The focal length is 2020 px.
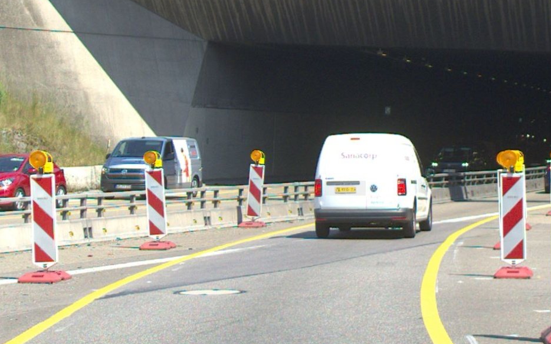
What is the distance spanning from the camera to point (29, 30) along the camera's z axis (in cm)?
7753

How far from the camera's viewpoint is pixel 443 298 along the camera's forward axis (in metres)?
21.1

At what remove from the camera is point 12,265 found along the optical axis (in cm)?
2652

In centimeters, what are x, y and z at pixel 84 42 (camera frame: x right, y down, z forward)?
(-747, -506, 7884)

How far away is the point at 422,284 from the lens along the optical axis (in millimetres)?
23016

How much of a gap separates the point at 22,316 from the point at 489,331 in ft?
14.3

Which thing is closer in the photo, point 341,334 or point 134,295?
point 341,334

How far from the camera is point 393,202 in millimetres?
34338

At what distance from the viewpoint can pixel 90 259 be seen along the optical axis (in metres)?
28.2

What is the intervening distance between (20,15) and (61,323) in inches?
2390

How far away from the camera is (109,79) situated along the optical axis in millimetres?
78864

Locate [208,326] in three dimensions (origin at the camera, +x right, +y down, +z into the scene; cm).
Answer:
(-59, 133, 1762)

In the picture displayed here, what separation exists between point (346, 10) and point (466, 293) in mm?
58614

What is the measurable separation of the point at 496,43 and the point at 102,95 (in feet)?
51.4

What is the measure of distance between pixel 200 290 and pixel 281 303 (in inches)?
82.7

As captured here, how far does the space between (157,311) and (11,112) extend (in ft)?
175

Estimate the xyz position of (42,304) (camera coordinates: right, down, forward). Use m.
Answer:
(-2.31, 1.31, 20.01)

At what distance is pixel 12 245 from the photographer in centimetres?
3017

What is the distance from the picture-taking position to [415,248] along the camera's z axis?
31.5 metres
